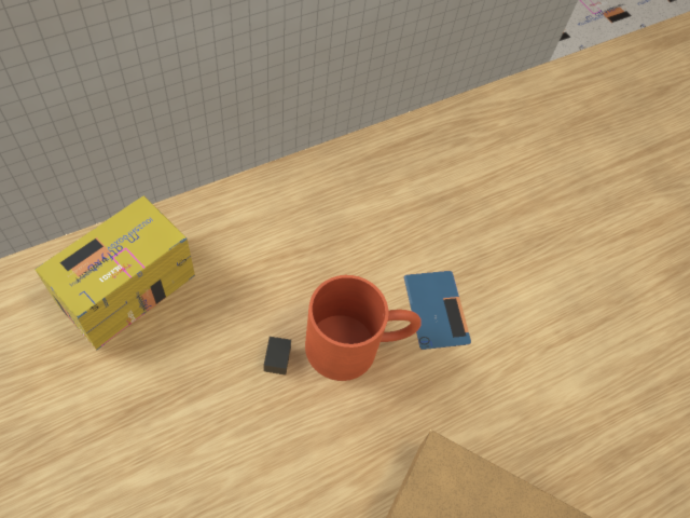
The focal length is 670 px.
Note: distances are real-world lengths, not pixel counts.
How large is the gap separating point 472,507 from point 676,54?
70.4cm

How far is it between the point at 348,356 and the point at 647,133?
0.515 meters

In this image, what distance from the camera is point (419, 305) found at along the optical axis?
2.301 ft

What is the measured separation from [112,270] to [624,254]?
54.7cm

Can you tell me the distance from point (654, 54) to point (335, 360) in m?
0.650

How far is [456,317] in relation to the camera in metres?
0.698

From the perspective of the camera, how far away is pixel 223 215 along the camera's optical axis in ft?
2.416

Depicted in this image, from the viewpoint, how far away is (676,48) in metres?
0.939

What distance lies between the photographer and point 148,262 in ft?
2.011

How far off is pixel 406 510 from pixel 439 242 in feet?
0.994

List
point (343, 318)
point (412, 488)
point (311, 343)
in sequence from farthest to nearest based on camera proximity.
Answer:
point (343, 318)
point (311, 343)
point (412, 488)

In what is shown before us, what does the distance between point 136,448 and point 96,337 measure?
11.1cm

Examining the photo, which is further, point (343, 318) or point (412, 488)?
point (343, 318)

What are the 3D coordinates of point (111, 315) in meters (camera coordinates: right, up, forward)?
(-0.220, -0.053, 0.621)

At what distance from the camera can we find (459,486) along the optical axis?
1.841 ft

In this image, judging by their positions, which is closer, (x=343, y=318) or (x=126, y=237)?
(x=126, y=237)

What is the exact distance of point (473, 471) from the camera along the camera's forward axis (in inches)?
22.38

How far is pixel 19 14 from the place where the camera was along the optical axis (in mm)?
769

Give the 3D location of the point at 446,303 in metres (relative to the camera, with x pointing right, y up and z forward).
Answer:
(0.106, -0.047, 0.706)

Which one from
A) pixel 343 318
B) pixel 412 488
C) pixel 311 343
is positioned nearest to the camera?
pixel 412 488

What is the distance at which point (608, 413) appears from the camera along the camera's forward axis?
2.173 ft

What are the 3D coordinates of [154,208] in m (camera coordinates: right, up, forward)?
(-0.185, 0.049, 0.643)

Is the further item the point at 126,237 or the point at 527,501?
the point at 126,237
